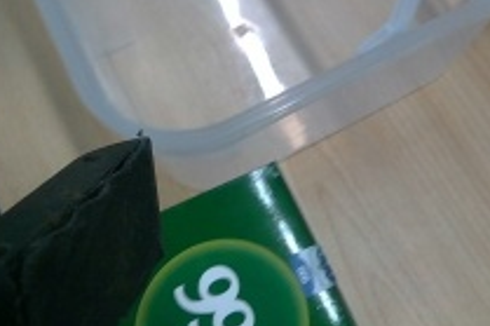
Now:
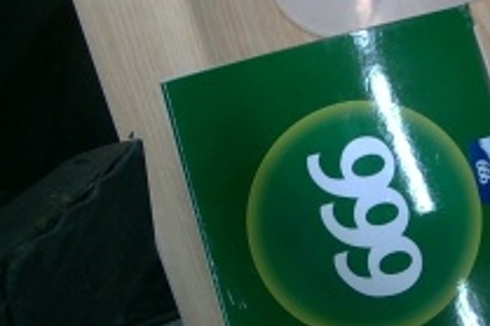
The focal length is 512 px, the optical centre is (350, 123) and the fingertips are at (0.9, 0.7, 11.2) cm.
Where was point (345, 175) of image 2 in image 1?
[204, 297]
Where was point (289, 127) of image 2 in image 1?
[156, 271]
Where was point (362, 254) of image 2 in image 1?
out of view
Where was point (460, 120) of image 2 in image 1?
[281, 241]
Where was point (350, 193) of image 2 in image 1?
[209, 309]
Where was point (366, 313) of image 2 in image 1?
out of view
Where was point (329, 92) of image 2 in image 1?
[187, 239]
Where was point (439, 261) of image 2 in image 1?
out of view
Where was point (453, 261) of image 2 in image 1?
out of view
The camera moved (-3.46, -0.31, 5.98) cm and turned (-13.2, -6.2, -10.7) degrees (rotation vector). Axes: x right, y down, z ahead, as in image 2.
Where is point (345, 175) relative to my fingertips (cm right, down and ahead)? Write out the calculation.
Same point in image 1: (204, 297)
Lens distortion: small
Without the rotation = (204, 297) rotated by (13.2, 6.2, 10.7) degrees = (250, 148)
Shift in x = 250 − 345 = -95 px
Pixels from centre = 250 − 350 = -100 px
Depth = (focal length × move right − pixels from centre × move ahead) / shift = (512 × (-3.46) − (-100) × 5.98) / (-95) = (-1771.52 − (-598)) / (-95) = -1173.52 / (-95) = 12.4 cm
Right of the camera = (x − centre x) × depth / focal length = (345 − 350) × 12.4 / 512 = -0.1 cm
Down from the camera = (y − centre y) × depth / focal length = (175 − 123) × 12.4 / 512 = 1.3 cm
Offset = (right, down, depth) − fingertips = (-0.1, 1.3, 12.4) − (0.9, 0.7, 11.2) = (-1.0, 0.6, 1.2) cm
Between the fingers? maybe
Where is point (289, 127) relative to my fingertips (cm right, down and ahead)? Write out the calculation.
Same point in image 1: (156, 271)
Lens distortion: small
Without the rotation = (156, 271) rotated by (13.2, 6.2, 10.7) degrees = (210, 116)
Shift in x = 210 − 289 = -79 px
Pixels from centre = 210 − 350 = -140 px
Depth = (focal length × move right − pixels from centre × move ahead) / shift = (512 × (-3.46) − (-140) × 5.98) / (-79) = (-1771.52 − (-837.2)) / (-79) = -934.32 / (-79) = 11.8 cm
Right of the camera = (x − centre x) × depth / focal length = (289 − 350) × 11.8 / 512 = -1.4 cm
Down from the camera = (y − centre y) × depth / focal length = (127 − 123) × 11.8 / 512 = 0.1 cm
Offset = (right, down, depth) − fingertips = (-1.4, 0.1, 11.8) − (0.9, 0.7, 11.2) = (-2.3, -0.6, 0.6) cm
Between the fingers? maybe
